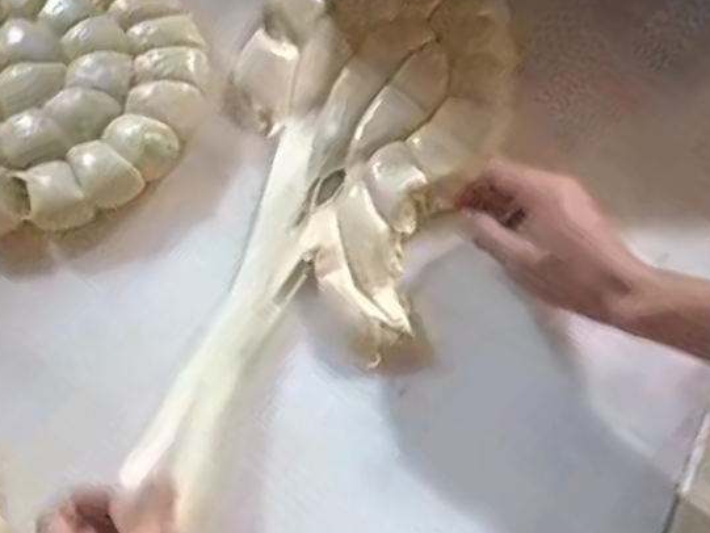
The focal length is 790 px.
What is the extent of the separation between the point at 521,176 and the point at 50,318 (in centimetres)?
31.6

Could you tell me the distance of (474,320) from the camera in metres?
0.522

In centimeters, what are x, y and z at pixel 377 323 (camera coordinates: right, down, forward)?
(1.3, 3.6, 50.2)

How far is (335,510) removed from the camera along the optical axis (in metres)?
0.487

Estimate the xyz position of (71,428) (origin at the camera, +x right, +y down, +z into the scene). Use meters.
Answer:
(-0.182, 0.104, 0.500)

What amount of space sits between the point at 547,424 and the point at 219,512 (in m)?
0.212

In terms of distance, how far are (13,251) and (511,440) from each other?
35.0 cm

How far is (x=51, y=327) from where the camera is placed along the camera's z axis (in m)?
0.514

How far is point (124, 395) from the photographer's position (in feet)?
1.689

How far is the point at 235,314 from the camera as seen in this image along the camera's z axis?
51.1 cm

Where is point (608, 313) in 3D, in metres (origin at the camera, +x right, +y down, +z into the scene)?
(0.142, 0.026, 0.459)

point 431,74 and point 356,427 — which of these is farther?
point 431,74

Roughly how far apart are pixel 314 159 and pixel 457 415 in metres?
0.197

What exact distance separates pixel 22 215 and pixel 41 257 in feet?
0.104

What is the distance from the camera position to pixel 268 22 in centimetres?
58.7

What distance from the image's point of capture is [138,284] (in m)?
0.531

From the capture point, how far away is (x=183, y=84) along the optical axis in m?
0.548

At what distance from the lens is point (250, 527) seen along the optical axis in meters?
0.469

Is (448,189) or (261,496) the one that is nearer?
(261,496)

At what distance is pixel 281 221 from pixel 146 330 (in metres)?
0.117

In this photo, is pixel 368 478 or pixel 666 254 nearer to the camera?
pixel 368 478
